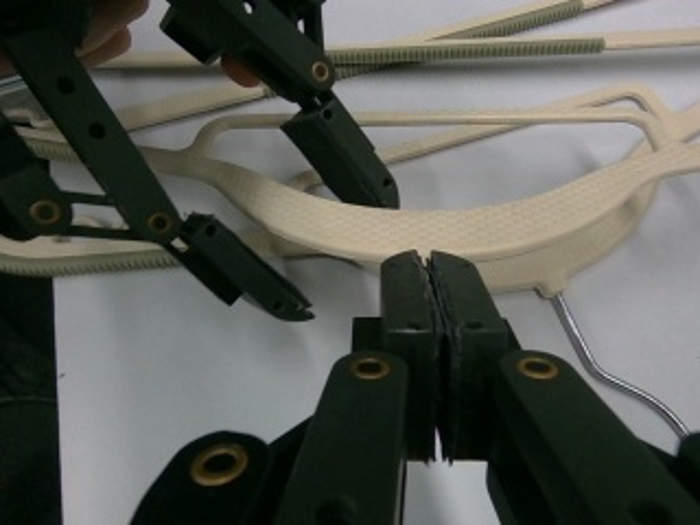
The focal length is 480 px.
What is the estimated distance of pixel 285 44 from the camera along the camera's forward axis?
12.4 centimetres

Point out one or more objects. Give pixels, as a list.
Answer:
- wire hook (622, 383)

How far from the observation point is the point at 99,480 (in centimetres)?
14.4

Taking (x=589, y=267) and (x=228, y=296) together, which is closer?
(x=228, y=296)

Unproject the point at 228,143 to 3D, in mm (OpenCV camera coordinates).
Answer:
(-49, -49, 198)

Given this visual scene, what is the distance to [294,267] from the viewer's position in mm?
169

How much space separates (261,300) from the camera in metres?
0.130

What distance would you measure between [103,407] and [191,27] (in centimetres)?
11.6

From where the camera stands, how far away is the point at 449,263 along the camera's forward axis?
9.1 cm

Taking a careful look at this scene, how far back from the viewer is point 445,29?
0.214 m

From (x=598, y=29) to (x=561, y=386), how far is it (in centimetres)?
20.8

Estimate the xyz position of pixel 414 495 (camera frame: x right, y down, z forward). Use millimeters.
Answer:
(18, 66, 133)

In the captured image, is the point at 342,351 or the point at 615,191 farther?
the point at 342,351

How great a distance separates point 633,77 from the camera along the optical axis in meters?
0.192

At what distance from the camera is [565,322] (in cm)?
14.9

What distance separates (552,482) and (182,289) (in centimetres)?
14.5

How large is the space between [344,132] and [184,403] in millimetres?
96

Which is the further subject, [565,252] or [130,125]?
[130,125]
